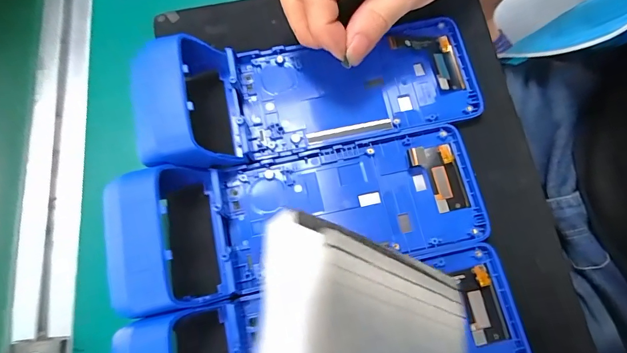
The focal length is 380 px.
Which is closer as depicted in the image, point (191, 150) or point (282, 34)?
point (191, 150)

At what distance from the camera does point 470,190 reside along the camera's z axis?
0.25 m

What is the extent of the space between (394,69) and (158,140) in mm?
168

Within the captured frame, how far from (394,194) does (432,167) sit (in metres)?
0.03

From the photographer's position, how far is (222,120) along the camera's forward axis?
28.2cm

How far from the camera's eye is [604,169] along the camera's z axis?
1.079 ft

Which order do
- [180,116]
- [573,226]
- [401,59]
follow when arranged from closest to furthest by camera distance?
[180,116] < [401,59] < [573,226]

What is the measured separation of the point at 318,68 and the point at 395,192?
0.342 ft

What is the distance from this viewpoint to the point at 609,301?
0.32 metres

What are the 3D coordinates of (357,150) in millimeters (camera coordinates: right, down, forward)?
(29, -17, 254)

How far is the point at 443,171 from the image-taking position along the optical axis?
25.0cm

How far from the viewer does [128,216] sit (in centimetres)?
21.2

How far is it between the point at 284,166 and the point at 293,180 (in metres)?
0.01

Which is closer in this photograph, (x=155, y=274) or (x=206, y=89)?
(x=155, y=274)

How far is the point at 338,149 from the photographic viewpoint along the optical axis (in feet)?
0.84

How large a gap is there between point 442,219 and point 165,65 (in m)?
0.20

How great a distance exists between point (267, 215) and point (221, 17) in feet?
0.53

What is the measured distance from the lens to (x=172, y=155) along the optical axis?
219mm

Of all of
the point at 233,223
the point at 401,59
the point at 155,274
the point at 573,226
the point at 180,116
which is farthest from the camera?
the point at 573,226

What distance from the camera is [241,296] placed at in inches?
9.01

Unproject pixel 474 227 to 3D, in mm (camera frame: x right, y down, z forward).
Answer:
(102, 32, 239)

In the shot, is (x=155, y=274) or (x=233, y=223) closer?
(x=155, y=274)

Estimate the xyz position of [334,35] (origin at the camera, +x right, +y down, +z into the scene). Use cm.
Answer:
(1.2, -8.0, 21.6)
